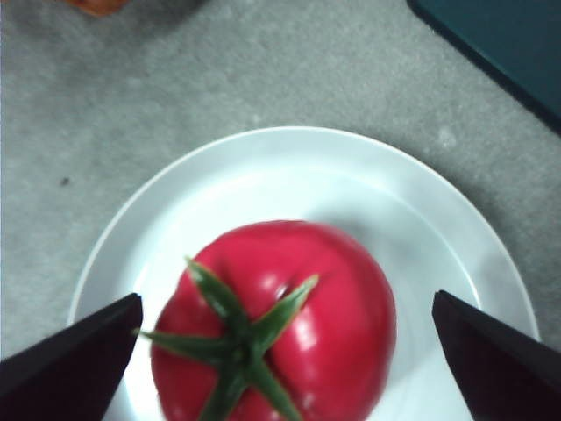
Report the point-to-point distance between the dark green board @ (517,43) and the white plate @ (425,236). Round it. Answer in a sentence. The distance from the dark green board @ (517,43) to the white plate @ (425,236) is 0.10m.
